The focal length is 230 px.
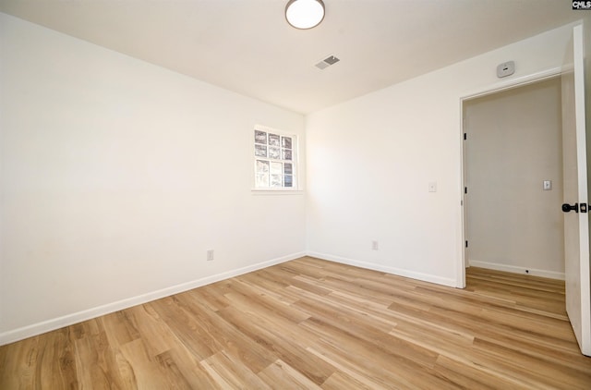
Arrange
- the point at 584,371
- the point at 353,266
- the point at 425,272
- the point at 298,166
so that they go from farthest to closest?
1. the point at 298,166
2. the point at 353,266
3. the point at 425,272
4. the point at 584,371

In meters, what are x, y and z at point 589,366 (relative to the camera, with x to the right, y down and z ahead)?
(1.78, 1.03, 1.37)

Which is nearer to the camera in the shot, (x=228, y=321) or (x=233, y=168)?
(x=228, y=321)

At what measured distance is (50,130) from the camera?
194cm

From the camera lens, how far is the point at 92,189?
6.93 feet

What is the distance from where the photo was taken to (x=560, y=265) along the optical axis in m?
2.79

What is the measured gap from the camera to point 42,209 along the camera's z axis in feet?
6.21

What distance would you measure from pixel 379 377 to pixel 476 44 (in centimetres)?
303

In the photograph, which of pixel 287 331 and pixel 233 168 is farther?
pixel 233 168

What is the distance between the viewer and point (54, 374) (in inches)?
55.4

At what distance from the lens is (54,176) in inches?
76.6

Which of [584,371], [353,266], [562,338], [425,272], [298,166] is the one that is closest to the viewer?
[584,371]

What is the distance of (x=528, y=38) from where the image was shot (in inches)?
85.6

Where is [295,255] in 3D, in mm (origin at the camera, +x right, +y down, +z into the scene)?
(8, 1071, 4004)

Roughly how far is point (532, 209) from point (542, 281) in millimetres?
900

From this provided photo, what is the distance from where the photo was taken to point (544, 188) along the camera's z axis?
289 centimetres

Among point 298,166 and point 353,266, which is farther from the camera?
point 298,166

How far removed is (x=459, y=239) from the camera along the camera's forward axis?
8.38 feet

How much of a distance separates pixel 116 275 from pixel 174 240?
588mm

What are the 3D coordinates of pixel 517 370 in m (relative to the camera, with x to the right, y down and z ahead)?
(1.33, 1.05, 1.35)

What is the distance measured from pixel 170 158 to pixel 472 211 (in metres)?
4.28

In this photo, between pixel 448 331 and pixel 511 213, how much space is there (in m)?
2.41

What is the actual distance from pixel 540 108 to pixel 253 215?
4.07 m
